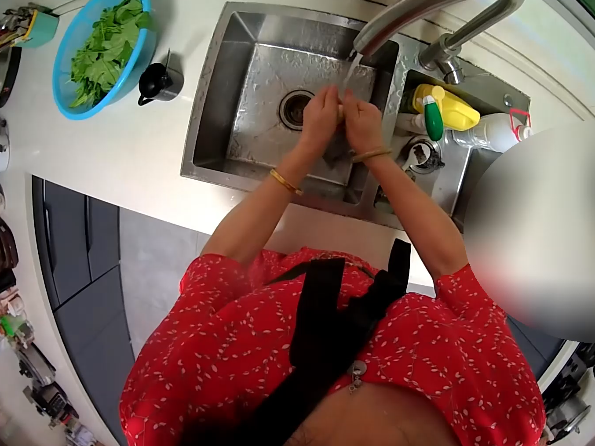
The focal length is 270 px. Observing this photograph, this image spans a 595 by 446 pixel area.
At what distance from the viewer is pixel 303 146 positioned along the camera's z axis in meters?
0.365

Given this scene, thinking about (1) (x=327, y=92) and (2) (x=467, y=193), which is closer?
(1) (x=327, y=92)

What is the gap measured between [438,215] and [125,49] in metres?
0.670

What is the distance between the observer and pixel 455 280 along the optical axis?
26.8 cm

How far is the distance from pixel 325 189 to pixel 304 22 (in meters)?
0.484

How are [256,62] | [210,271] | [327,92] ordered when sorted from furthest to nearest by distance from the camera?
1. [256,62]
2. [327,92]
3. [210,271]

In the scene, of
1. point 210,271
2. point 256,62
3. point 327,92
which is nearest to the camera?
point 210,271

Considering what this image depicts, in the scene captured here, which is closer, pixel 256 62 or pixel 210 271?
pixel 210 271

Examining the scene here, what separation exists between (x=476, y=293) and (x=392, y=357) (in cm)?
13.6

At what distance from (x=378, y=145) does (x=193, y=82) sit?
1.345 feet

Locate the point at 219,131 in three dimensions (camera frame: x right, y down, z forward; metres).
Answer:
(-0.223, -0.253, 0.709)

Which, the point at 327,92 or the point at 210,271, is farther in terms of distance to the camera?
the point at 327,92

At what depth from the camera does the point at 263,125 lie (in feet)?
2.323

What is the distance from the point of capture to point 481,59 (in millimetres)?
422

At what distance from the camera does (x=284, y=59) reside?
2.110 feet

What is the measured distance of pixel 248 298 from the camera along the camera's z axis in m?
0.232

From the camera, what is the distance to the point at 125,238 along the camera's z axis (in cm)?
147.6

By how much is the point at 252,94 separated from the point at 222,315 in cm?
64.1

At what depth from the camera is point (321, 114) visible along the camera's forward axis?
36.0cm

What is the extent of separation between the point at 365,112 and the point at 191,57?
40.7cm

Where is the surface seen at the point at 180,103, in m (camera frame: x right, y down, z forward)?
(-0.253, -0.251, 0.497)

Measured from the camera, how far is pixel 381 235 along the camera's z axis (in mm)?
543

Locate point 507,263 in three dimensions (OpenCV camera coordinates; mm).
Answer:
(600, 122, 598)
